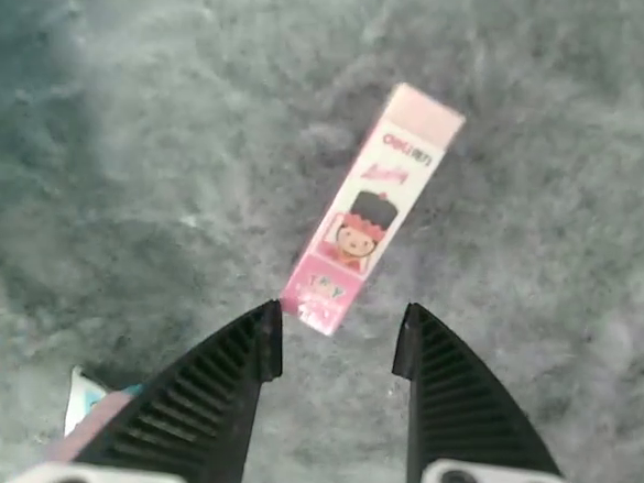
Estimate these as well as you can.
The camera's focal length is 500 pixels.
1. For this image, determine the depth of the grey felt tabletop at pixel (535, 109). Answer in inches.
4.5 in
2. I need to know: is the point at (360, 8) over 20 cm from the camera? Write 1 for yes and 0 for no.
0
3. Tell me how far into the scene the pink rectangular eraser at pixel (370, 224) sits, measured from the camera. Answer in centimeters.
11.1 cm
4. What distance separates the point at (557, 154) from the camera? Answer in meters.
0.118 m
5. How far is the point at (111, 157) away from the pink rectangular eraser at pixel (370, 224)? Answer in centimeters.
6.8 cm
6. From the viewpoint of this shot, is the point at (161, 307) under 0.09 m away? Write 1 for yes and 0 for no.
0
